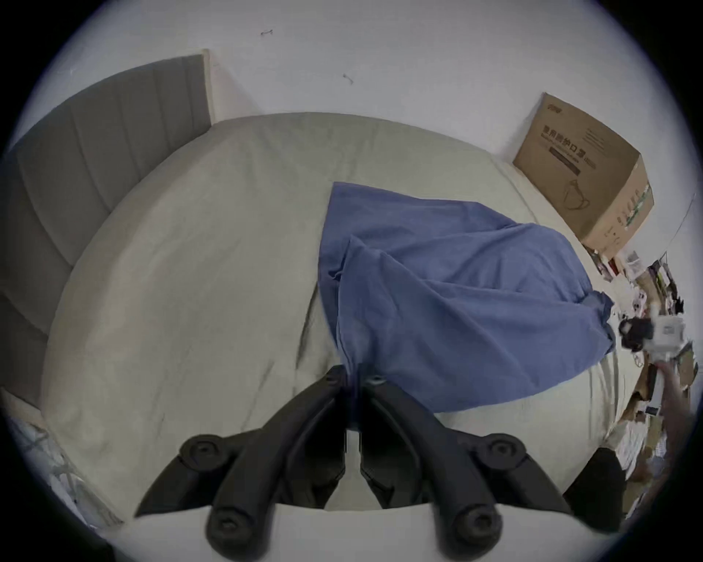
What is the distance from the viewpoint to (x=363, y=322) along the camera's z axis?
0.580ft

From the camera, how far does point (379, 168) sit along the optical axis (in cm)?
38.0

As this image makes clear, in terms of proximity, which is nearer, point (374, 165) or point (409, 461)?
point (409, 461)

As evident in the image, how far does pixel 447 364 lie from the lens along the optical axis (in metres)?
0.160

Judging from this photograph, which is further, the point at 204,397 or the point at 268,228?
the point at 268,228

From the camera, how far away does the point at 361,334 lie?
0.558ft

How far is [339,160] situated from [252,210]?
22.4 cm

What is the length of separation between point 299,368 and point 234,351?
62mm

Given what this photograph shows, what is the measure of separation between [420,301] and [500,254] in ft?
0.620

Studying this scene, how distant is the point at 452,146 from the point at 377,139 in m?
0.346

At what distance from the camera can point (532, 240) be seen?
0.307m

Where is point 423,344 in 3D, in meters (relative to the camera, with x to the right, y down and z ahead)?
(0.062, 0.055, 0.168)

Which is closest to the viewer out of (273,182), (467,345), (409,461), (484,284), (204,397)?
(409,461)

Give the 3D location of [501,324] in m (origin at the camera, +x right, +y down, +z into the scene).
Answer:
(0.170, 0.048, 0.195)

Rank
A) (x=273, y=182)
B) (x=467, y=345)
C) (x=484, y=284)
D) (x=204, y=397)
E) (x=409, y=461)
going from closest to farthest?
(x=409, y=461)
(x=204, y=397)
(x=467, y=345)
(x=484, y=284)
(x=273, y=182)

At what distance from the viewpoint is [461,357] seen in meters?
0.164

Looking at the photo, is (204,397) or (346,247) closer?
(204,397)

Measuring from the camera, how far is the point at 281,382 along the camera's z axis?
0.498ft

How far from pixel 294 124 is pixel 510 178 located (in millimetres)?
802

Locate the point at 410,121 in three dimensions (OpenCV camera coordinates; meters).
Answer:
(0.260, -0.711, 0.721)

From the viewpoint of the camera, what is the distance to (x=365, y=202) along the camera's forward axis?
29.4 centimetres

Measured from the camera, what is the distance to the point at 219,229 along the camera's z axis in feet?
0.782

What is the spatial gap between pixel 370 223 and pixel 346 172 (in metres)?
0.158
